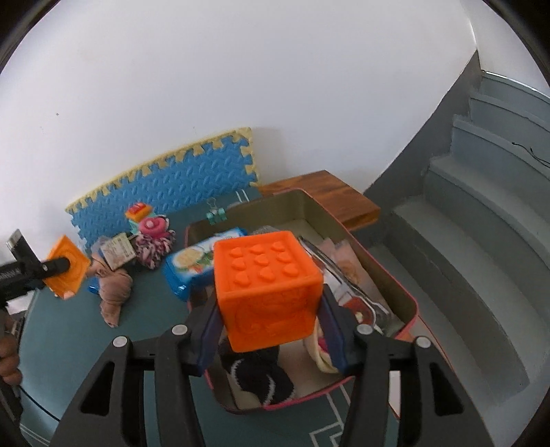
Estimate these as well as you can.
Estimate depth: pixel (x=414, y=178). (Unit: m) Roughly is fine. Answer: ~0.69 meters.
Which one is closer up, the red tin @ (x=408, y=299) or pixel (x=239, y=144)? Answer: The red tin @ (x=408, y=299).
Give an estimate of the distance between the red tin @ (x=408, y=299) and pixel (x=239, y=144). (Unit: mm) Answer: ~451 millimeters.
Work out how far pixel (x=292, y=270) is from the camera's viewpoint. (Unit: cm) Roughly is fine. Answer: ~11 centimeters.
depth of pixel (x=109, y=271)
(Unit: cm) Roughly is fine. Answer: ~26 centimeters.
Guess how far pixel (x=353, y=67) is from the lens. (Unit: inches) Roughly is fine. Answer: ~16 inches.
